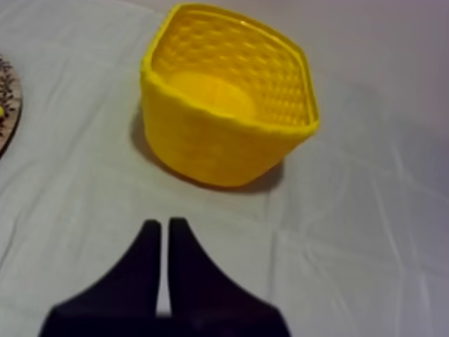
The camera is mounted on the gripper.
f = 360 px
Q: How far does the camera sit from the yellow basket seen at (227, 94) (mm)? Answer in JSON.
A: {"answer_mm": 475}
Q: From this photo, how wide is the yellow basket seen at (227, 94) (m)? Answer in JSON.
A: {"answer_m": 0.161}
